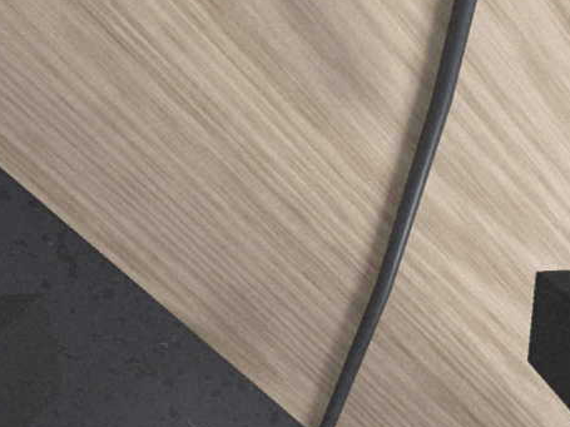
Which sits further from the lens, the spot at pixel [219, 18] or the spot at pixel [204, 226]? The spot at pixel [204, 226]
Which sits further from the lens, the spot at pixel [465, 185] or the spot at pixel [113, 372]? The spot at pixel [113, 372]
the depth at the spot at pixel [328, 420]? No need to be exact. Approx. 0.19m
Estimate the camera's range to the spot at pixel [114, 323]. No need to be exact. Approx. 0.19m
What's the distance from my viewpoint to the spot at pixel [207, 353]? No need to be exact. Approx. 0.19m
